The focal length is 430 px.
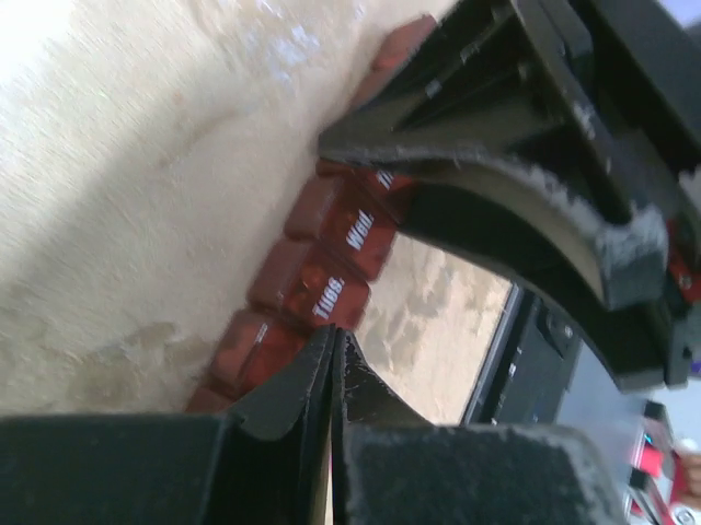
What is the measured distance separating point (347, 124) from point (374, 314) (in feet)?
0.302

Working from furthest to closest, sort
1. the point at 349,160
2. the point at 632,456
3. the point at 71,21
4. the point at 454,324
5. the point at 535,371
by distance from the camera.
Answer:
1. the point at 632,456
2. the point at 535,371
3. the point at 454,324
4. the point at 349,160
5. the point at 71,21

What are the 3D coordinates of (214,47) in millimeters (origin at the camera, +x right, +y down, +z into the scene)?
(-46, -70, 136)

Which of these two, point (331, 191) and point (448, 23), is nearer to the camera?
point (448, 23)

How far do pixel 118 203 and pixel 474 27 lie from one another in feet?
0.384

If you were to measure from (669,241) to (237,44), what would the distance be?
0.137m

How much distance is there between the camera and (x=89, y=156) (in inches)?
4.51

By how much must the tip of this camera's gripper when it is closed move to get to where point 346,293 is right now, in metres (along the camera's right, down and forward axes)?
(0.004, -0.014, 0.008)

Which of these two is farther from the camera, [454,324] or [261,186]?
[454,324]

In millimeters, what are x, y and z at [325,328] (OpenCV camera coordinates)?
(-10, 21, 140)

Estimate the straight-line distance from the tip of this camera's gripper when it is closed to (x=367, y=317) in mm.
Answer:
56

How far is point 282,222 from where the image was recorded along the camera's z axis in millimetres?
162

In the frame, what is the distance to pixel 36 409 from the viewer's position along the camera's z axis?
0.111 meters

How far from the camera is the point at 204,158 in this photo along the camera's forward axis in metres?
0.138

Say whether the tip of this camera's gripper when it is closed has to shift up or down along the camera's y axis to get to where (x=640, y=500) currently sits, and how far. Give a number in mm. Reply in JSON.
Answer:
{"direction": "down", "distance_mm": 326}

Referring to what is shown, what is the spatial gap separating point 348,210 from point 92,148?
0.081m

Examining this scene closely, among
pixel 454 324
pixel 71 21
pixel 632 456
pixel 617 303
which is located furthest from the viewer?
pixel 632 456

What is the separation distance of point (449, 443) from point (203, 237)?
12.5 centimetres

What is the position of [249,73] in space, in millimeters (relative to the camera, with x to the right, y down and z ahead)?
(-37, -66, 146)

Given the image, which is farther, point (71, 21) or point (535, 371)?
point (535, 371)

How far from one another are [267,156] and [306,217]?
0.088 ft

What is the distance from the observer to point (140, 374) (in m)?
0.130

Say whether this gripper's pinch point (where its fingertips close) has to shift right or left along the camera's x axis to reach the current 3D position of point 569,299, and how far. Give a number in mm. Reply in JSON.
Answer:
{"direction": "right", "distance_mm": 74}

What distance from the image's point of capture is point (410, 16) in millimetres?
203

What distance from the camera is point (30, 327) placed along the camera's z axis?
4.28 inches

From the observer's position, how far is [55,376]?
114 mm

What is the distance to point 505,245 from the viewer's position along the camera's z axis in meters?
0.150
